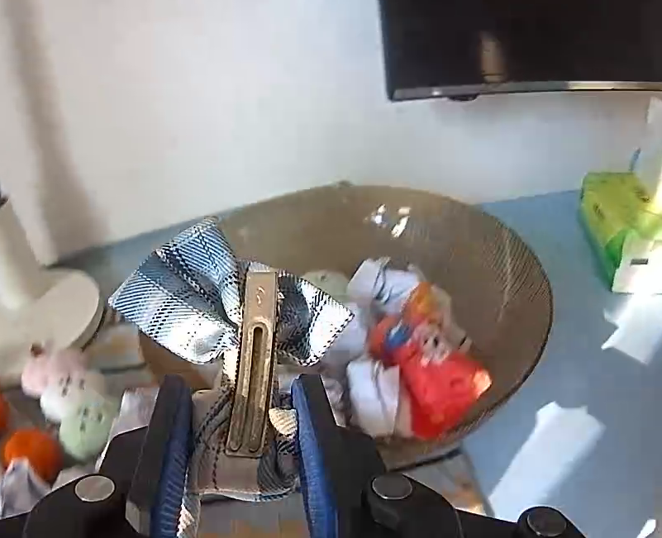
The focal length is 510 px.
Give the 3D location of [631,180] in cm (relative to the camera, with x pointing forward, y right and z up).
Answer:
(45.1, 31.1, 8.6)

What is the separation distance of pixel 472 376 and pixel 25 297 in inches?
15.60

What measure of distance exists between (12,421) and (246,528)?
0.20 m

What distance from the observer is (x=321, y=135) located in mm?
482

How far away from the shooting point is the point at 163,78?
0.42 m

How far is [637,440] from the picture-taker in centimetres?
28.5

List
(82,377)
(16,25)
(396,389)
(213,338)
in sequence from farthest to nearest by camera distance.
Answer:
(16,25) > (82,377) > (396,389) > (213,338)

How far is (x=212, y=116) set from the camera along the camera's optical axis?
449mm

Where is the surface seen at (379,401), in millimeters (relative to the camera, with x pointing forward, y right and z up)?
(274, 28, -72)

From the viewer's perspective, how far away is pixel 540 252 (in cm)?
47.2

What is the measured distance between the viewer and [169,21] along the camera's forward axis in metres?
0.39

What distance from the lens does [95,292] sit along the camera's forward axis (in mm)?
432

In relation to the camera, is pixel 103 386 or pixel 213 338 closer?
pixel 213 338

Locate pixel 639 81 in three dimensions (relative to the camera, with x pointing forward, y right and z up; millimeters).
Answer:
(395, 300, 170)

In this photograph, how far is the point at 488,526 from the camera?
0.08m

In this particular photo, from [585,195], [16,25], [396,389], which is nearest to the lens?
[396,389]

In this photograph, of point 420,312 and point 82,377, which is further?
point 82,377

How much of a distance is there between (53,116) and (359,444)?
44.8cm

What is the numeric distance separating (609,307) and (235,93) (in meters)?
0.39

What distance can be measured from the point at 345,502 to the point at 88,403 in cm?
28.1

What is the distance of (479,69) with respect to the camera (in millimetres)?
366

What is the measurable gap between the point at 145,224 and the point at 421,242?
275 millimetres
